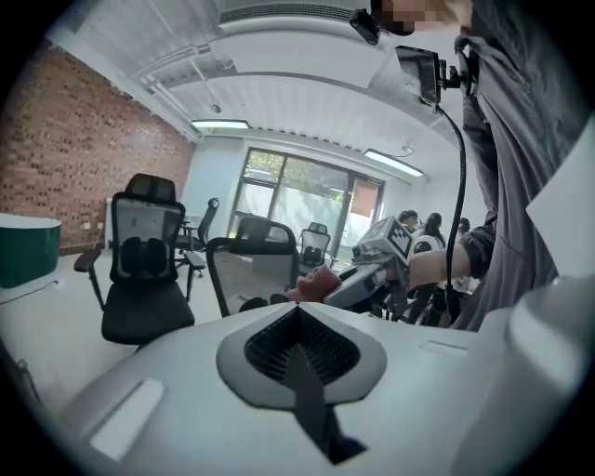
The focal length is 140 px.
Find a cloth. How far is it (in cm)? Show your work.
Position in the image: (316, 283)
Endpoints: (303, 276), (323, 298)
Apparent size = √((323 - 303)² + (298 - 276)²) = 30 px
True size ≈ 4.2 cm
Distance from the camera = focal length · true size / apparent size = 140 · 4.2 / 30 = 19.6 cm
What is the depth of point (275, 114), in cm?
218.9
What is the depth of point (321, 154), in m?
2.937
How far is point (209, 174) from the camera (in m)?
2.946
